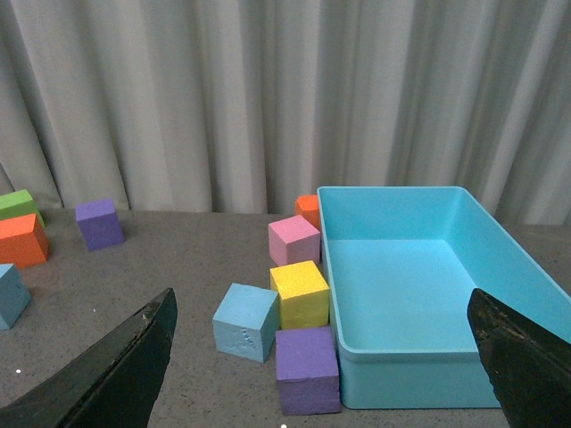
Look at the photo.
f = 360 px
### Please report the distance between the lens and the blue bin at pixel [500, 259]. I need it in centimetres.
Roughly 46 cm from the viewpoint.

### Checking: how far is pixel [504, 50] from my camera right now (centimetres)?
Depth: 58 cm.

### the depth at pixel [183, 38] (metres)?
Estimated at 0.56 m.

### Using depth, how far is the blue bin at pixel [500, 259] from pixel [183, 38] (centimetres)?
~57 cm

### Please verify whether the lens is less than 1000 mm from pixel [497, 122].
Yes

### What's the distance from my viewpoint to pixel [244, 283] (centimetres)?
Pixel [244, 283] sits about 52 cm away.

